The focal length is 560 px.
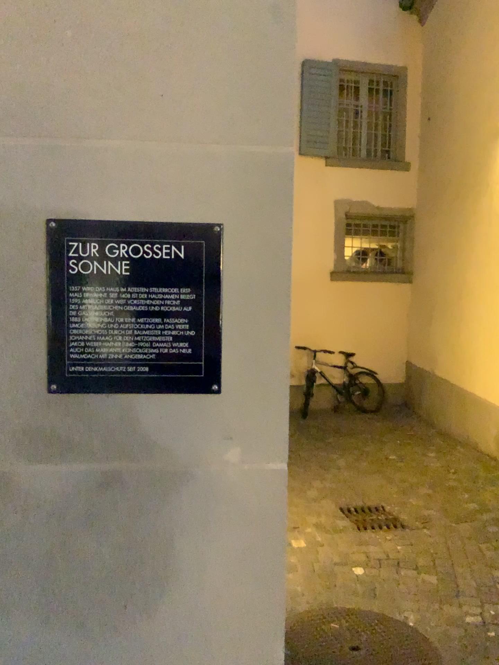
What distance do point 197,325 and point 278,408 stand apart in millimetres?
188

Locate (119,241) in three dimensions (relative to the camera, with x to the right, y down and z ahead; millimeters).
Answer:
(-206, -134, 889)

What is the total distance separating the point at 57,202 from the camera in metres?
0.89

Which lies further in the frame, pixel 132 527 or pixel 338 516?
pixel 338 516

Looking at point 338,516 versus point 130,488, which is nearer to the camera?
point 130,488

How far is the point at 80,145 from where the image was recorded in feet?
2.89

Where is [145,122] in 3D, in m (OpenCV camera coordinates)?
(-0.16, -0.32, 0.88)

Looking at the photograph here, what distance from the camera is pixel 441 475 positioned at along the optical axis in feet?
15.9

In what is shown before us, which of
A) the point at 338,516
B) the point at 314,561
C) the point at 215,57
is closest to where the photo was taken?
the point at 215,57

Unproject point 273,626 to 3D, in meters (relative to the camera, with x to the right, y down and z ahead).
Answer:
(0.04, 0.51, 0.95)

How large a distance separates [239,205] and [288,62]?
23 cm

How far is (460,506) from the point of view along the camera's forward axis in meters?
4.08

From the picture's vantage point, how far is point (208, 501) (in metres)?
0.93

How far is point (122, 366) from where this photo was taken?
902 mm

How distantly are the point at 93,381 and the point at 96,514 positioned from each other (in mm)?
221

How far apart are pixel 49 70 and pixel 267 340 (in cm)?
55

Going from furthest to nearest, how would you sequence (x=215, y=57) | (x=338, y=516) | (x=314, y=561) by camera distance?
(x=338, y=516), (x=314, y=561), (x=215, y=57)

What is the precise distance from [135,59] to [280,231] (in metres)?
0.35

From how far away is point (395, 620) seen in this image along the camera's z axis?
2.59m

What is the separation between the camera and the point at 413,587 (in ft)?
9.59

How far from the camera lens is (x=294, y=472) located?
4.95m

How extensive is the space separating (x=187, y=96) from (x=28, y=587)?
841mm
